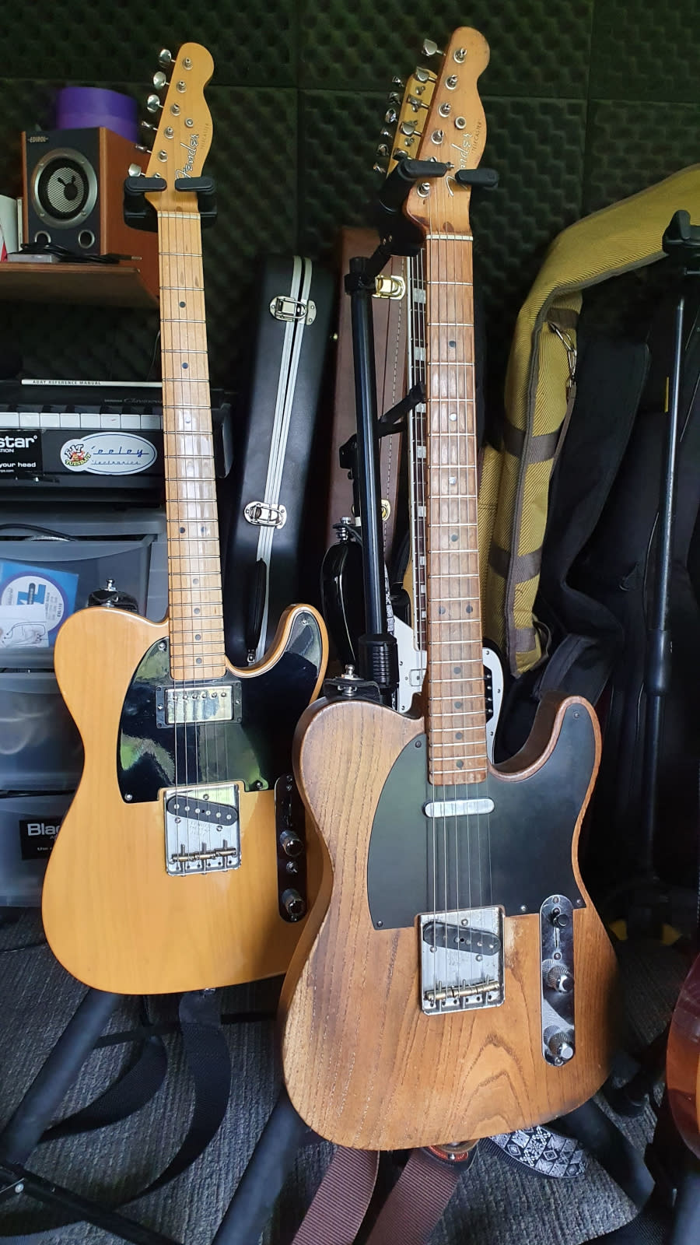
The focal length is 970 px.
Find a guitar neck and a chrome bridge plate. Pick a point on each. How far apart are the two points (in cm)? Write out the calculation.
Guitar neck: pixel (451, 520), depth ~ 84.0 cm
Chrome bridge plate: pixel (461, 960), depth ~ 82.0 cm
Offset across the image ~ 37.2 cm
Depth offset = 84.0 - 82.0 = 2.0 cm
Distance = sqrt(offset across the image**2 + depth offset**2) = sqrt(37.2**2 + 2.0**2) = 37.3 cm
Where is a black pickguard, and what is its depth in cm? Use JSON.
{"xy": [482, 839], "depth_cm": 83.1}
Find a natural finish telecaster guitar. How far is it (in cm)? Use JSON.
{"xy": [430, 813], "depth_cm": 81.9}
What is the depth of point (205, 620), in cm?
96.0
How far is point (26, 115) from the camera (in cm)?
141.9
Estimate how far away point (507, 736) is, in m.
1.33
